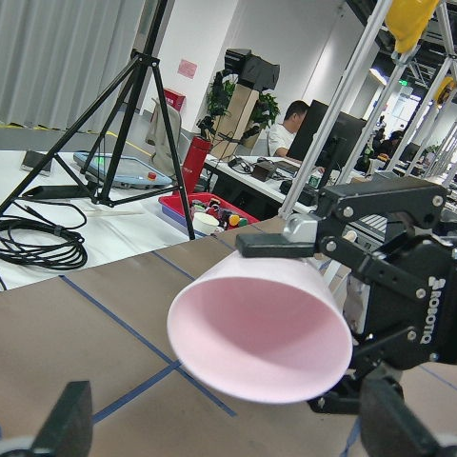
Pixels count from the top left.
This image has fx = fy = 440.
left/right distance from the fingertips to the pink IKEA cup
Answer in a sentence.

Lining my fingers up with the pink IKEA cup takes a sideways move of 2.1 cm right.

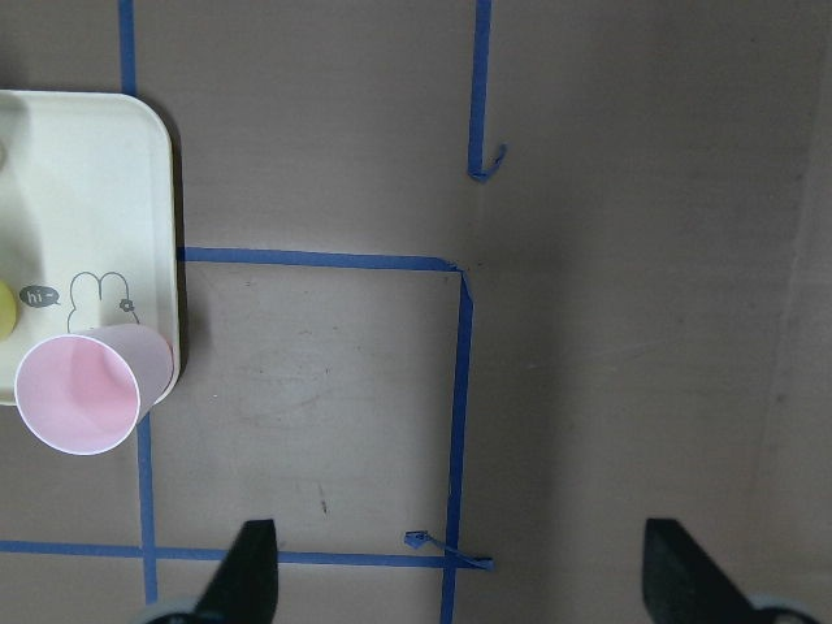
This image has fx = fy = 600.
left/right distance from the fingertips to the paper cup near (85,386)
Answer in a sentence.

Lining my fingers up with the paper cup near (85,386) takes a sideways move of 25.0 cm left.

